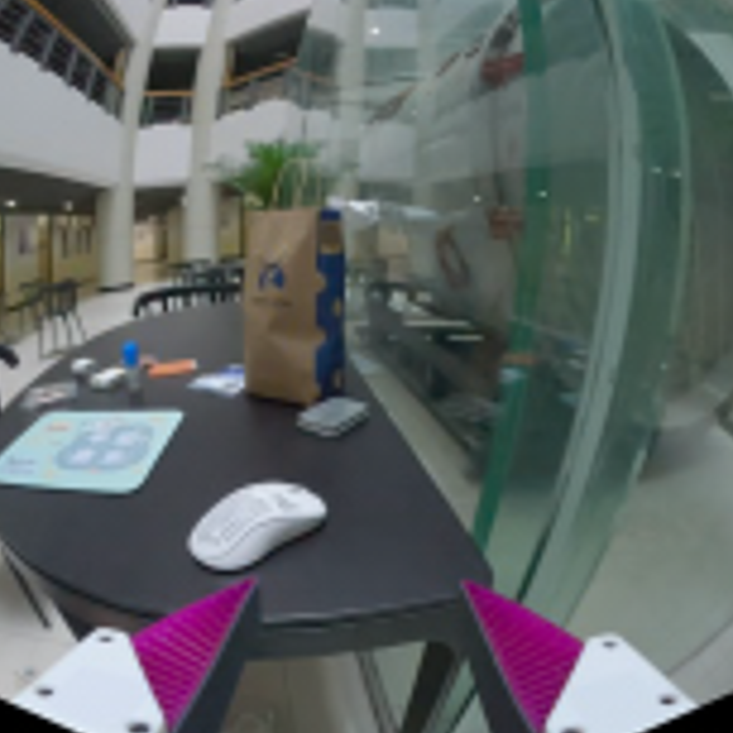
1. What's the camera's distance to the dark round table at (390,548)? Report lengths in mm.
324 mm
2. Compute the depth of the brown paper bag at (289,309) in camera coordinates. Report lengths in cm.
58.3 cm
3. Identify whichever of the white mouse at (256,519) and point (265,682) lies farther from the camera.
point (265,682)
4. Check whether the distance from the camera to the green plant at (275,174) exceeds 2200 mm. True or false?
true
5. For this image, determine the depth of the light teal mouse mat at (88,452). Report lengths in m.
0.437 m
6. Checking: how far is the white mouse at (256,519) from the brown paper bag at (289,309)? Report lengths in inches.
13.5 in
